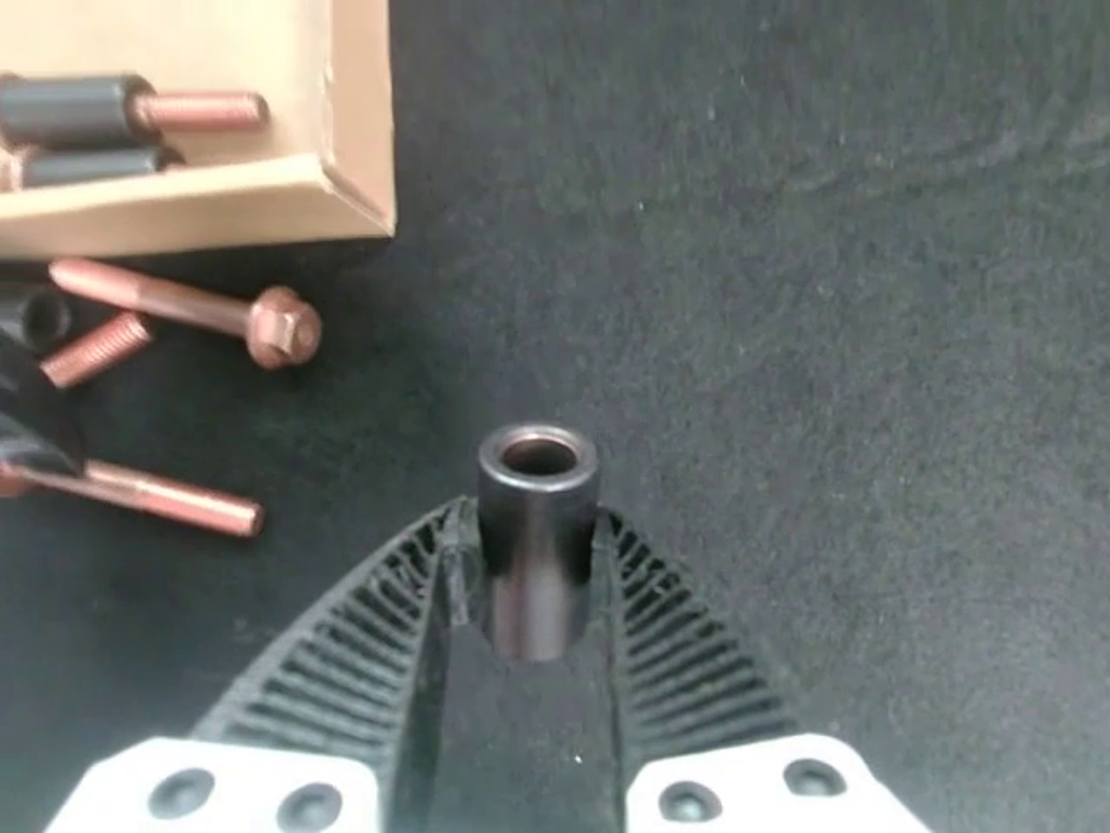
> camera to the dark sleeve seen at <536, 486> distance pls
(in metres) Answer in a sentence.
The dark sleeve seen at <536, 486> appears at a camera distance of 0.118 metres.
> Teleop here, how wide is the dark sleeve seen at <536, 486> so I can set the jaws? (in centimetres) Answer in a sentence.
The dark sleeve seen at <536, 486> is approximately 1.7 centimetres in width.
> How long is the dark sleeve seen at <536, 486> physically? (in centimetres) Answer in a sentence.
At its longest, the dark sleeve seen at <536, 486> measures roughly 4.2 centimetres.
